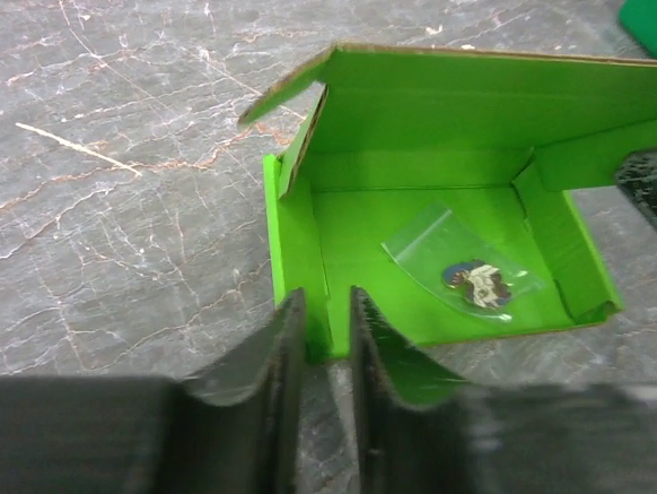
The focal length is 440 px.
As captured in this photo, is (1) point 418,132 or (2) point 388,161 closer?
(1) point 418,132

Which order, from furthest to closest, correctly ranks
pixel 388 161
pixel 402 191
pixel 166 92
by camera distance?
pixel 166 92 > pixel 402 191 > pixel 388 161

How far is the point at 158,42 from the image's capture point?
0.252 m

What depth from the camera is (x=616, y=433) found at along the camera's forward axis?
0.031 metres

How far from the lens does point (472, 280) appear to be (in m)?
0.184

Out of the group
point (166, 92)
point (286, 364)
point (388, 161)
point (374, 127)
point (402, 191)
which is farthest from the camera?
point (166, 92)

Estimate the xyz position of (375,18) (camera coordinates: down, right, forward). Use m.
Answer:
(-0.147, 0.030, 0.282)

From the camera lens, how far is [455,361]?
177mm

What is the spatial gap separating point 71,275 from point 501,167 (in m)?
0.192

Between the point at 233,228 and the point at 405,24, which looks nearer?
the point at 233,228

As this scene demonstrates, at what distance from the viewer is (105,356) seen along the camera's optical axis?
0.542 ft

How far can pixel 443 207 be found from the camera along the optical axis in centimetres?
20.9

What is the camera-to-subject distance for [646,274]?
0.206 m

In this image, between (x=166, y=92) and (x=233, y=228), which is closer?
(x=233, y=228)

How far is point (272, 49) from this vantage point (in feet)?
0.848

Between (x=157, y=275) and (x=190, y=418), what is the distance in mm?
158

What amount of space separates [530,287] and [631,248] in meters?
0.064

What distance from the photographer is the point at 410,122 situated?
0.148 metres

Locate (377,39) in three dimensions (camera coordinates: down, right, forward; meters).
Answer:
(-0.129, 0.030, 0.272)

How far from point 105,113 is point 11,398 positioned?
0.732ft

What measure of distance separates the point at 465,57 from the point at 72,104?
0.203 meters

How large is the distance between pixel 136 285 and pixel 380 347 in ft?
0.402

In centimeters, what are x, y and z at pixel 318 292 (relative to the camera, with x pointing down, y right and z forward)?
(1.8, -0.4, 17.4)
